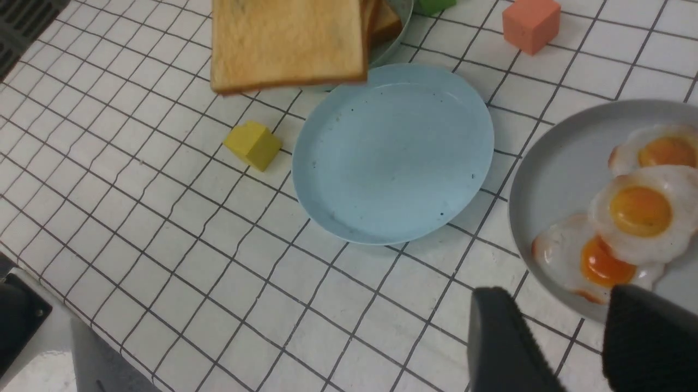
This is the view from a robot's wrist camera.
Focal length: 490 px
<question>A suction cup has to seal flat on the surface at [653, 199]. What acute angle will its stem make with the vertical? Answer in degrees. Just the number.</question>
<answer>5</answer>
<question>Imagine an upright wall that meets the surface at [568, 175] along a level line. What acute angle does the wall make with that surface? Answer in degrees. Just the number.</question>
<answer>88</answer>
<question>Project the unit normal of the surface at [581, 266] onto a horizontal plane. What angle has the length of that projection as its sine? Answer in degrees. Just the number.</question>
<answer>12</answer>
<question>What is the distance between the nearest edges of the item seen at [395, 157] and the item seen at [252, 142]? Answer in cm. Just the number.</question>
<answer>3</answer>
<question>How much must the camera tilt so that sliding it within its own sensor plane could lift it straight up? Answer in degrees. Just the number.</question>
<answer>57</answer>
